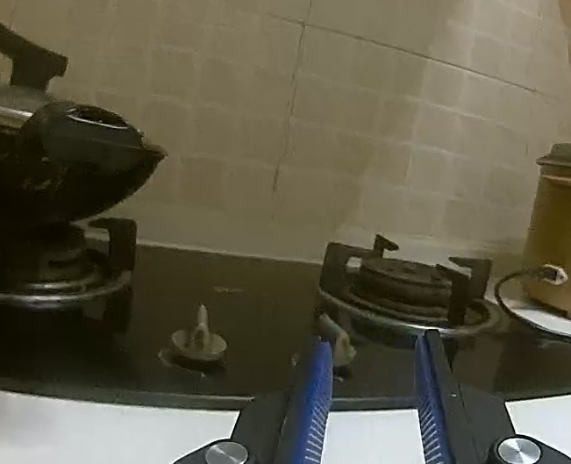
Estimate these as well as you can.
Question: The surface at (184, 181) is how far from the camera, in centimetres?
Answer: about 78.5 cm

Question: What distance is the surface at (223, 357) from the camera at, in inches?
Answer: about 15.2 in

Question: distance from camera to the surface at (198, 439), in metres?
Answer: about 0.281 m

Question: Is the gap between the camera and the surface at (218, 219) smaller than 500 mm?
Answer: no

